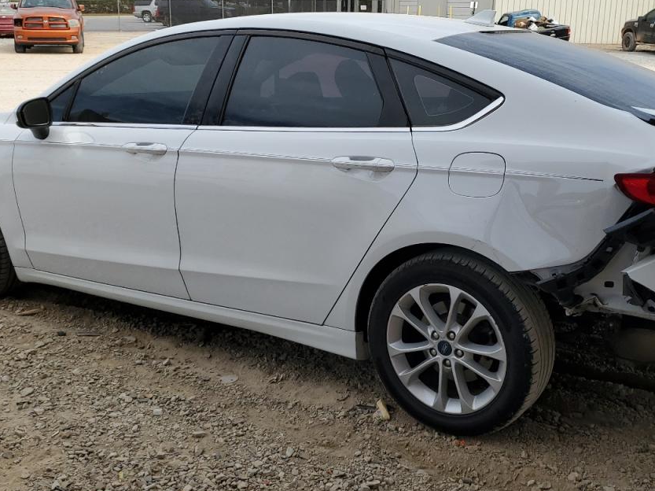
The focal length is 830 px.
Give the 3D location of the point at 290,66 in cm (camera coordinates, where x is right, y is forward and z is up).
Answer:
(-16, 361, 77)

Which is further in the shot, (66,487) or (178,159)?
(178,159)

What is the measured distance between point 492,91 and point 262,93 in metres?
1.08

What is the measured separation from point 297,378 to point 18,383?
127 centimetres

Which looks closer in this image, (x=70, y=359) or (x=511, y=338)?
(x=511, y=338)

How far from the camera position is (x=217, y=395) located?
12.3ft

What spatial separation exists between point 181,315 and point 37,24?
23.9 metres

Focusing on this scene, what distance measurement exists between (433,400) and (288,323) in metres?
0.75

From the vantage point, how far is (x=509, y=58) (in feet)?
10.7

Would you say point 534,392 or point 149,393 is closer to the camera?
point 534,392

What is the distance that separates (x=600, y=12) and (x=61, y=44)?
22.4 metres

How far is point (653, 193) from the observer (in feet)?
8.83

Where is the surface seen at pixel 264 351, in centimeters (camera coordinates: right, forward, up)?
(-32, 422, -54)

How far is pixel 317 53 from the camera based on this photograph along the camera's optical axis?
11.6 feet

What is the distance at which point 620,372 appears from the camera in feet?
12.5

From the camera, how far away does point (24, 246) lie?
4.54 meters

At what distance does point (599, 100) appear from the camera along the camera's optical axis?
9.85 ft

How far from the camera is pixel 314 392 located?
3.77 metres

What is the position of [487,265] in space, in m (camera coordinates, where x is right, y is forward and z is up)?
(0.59, 3.01, -0.07)

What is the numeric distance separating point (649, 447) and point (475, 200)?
123cm

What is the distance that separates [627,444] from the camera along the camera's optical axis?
3.22 meters
